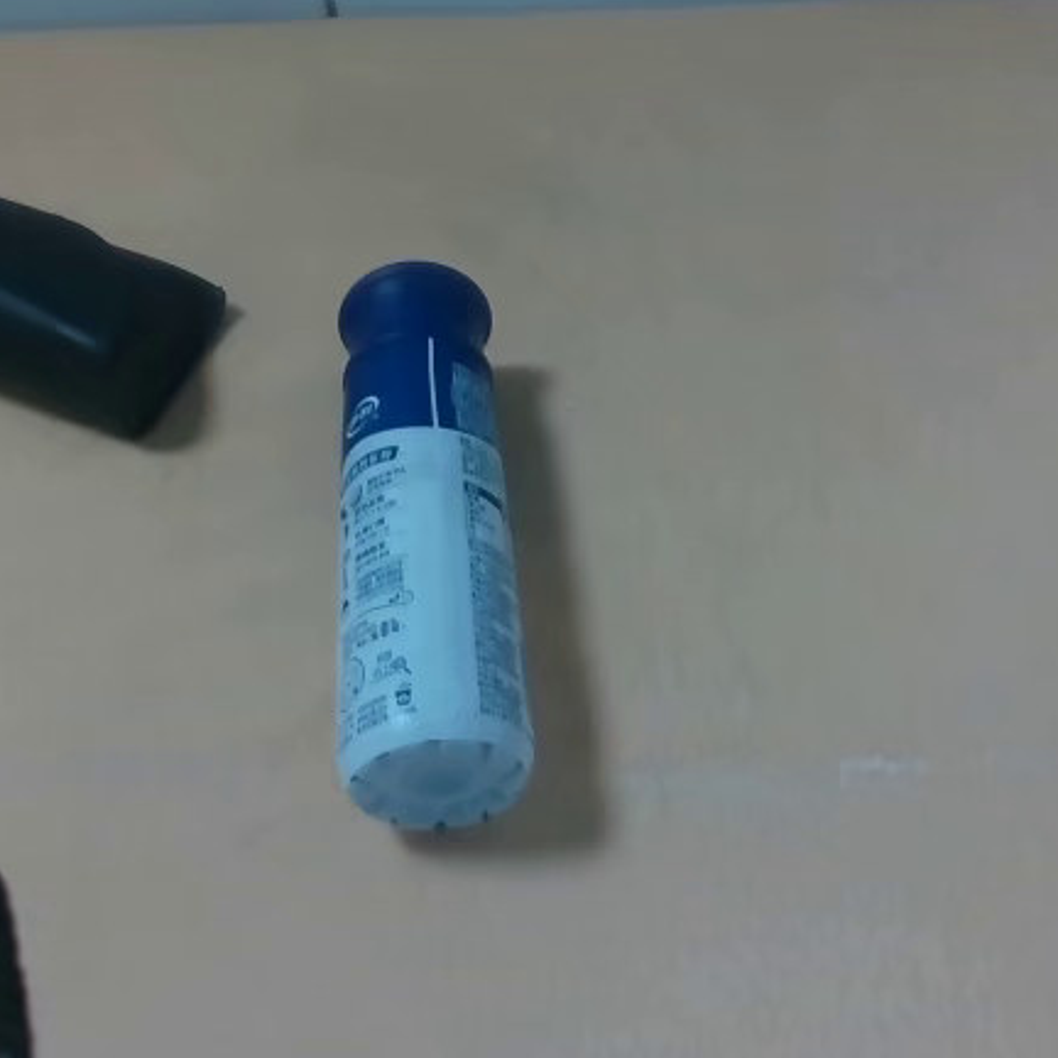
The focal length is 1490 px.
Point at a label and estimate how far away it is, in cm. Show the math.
Pixel: (432, 620)
Edges: (342, 590), (512, 574)
Span in pixels = sqrt((512 - 342)^2 + (590 - 574)^2) = 171 px
Actual span ≈ 4.6 cm
Depth = focal length * actual span / span in pixels = 1490 * 4.6 / 171 = 40.1 cm
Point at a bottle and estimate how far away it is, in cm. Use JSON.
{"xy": [432, 694], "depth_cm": 36.5}
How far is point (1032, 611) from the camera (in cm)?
45.7
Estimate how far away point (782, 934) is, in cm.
39.0
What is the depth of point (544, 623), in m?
0.458
